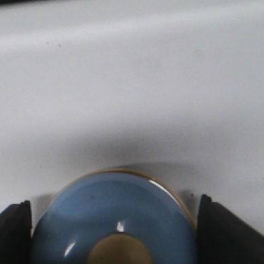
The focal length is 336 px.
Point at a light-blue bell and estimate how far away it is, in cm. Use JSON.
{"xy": [114, 249], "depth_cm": 9.4}
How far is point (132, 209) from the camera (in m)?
0.098
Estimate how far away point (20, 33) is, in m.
0.141
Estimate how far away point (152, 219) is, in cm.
9.8
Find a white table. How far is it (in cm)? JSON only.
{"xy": [114, 89], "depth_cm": 13.9}
